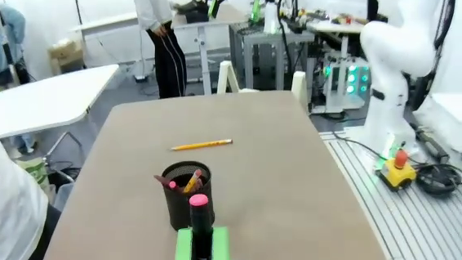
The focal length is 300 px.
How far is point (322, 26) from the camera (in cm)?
221.8
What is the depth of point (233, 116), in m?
0.83
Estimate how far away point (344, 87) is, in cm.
264.7
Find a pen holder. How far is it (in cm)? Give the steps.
Pixel: (174, 200)
Endpoints: (166, 198), (211, 190)
Size in pixels = sqrt((211 - 166)**2 + (198 - 190)**2) = 46 px
True size ~ 7.3 cm
Depth = focal length * true size / size in pixels = 300 * 7.3 / 46 = 47.6 cm
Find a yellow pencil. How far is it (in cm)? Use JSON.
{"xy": [228, 141], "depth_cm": 72.3}
